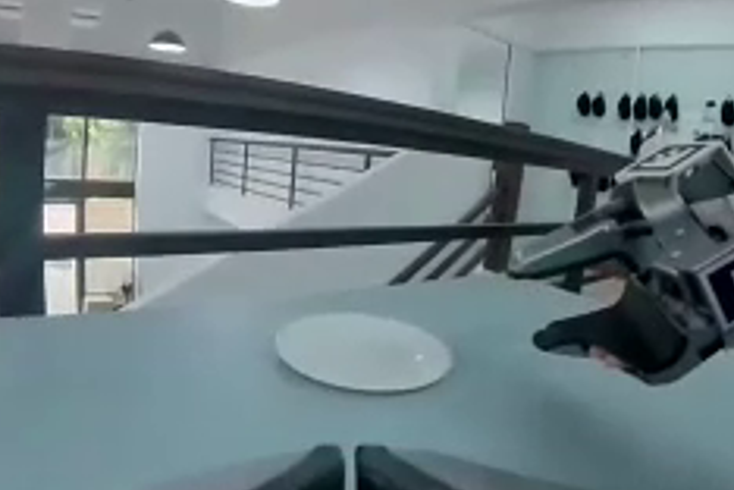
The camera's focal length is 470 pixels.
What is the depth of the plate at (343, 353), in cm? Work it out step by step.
True size ≈ 15.5 cm
Edges: (280, 353), (450, 353)
Size in the image = 450 - 280 = 170 px
Distance = focal length · true size / size in the image = 470 · 15.5 / 170 = 42.9 cm
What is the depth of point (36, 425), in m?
0.248
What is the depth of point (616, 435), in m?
0.302
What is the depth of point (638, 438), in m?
0.297
